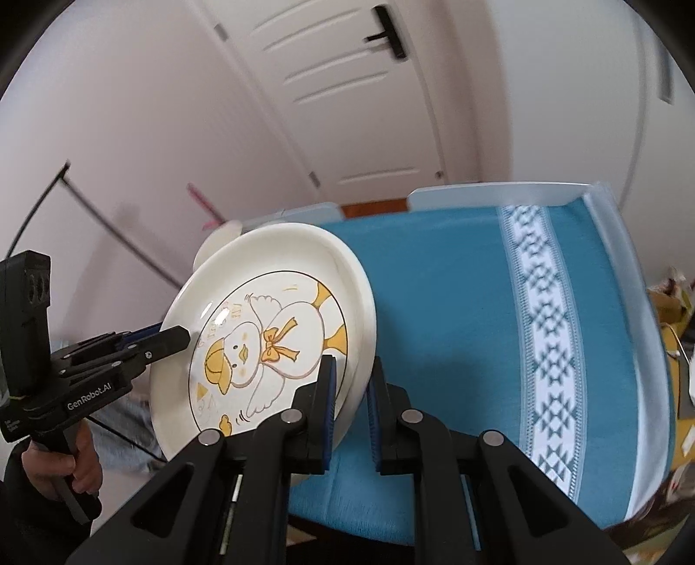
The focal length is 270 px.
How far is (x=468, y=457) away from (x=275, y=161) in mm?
1572

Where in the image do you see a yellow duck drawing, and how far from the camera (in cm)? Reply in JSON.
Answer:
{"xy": [269, 330], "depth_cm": 17.5}

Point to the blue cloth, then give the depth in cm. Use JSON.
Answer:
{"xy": [469, 313], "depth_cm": 26.4}

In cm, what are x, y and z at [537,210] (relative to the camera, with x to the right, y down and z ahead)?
(25.9, -11.7, 28.5)

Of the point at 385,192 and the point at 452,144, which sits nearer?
the point at 452,144

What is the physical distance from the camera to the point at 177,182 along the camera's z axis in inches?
32.41

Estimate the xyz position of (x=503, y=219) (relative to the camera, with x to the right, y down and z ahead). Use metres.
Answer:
(0.206, -0.100, 0.302)

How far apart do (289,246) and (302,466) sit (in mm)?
145

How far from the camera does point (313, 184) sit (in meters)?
1.620

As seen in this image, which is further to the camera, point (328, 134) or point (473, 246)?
point (328, 134)

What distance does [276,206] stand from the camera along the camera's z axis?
1375 mm

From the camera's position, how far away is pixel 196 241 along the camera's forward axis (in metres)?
0.936

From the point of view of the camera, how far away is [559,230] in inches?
10.18

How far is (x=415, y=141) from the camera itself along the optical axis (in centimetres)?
119.5

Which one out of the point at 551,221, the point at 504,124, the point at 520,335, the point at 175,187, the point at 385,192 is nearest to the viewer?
the point at 520,335

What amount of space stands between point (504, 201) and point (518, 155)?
269 millimetres

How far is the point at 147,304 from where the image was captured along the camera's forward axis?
740 mm

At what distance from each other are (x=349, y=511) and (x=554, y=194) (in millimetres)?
454

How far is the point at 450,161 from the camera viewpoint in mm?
1233
